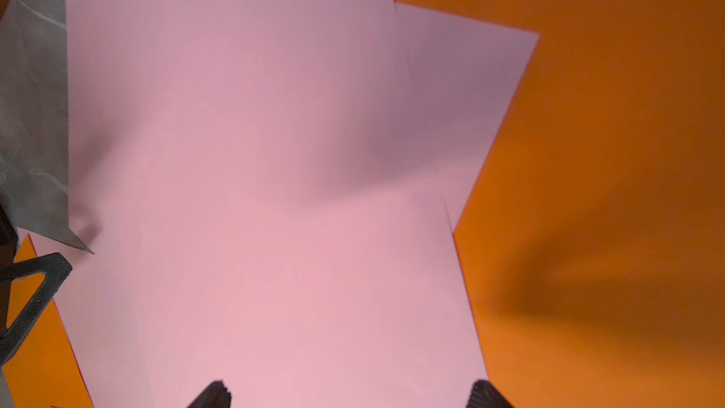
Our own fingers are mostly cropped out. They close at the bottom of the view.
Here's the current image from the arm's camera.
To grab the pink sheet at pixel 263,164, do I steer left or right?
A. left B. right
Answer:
A
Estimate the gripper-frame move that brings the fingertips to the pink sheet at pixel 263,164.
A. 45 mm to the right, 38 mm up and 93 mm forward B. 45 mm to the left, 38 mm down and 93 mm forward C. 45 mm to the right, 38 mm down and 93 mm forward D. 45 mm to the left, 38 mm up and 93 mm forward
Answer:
D
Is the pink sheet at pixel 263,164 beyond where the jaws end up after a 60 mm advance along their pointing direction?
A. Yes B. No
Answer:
A
